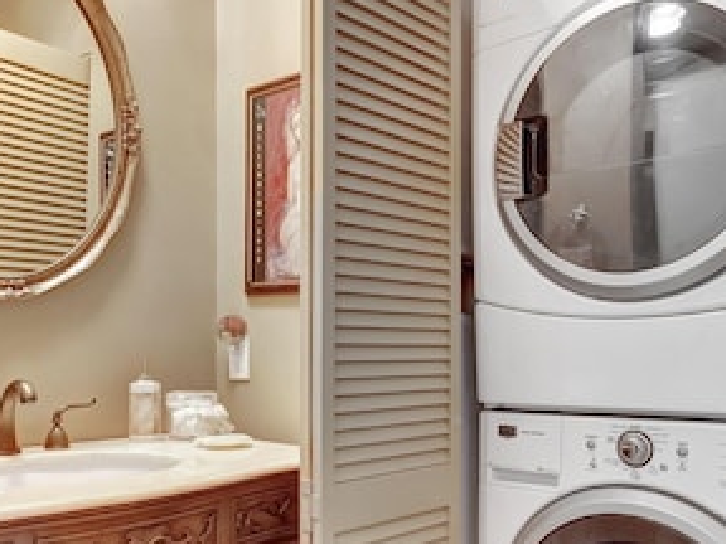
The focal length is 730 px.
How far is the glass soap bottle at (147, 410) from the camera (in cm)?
188.3
